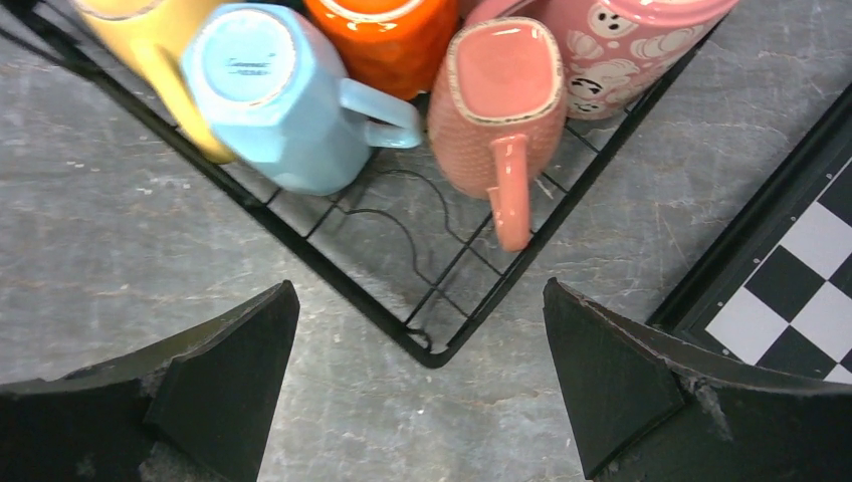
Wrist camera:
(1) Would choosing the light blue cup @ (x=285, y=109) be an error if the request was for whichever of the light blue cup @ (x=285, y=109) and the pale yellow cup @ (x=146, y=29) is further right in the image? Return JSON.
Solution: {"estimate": "no"}
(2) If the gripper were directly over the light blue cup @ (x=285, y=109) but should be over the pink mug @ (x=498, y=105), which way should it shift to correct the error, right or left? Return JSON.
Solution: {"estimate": "right"}
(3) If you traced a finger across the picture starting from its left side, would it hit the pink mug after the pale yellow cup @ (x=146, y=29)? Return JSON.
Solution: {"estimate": "yes"}
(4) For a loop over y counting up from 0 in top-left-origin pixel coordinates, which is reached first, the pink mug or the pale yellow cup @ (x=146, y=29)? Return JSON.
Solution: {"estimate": "the pale yellow cup"}
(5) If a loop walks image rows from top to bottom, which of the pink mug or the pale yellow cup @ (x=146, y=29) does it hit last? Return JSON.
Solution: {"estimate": "the pink mug"}
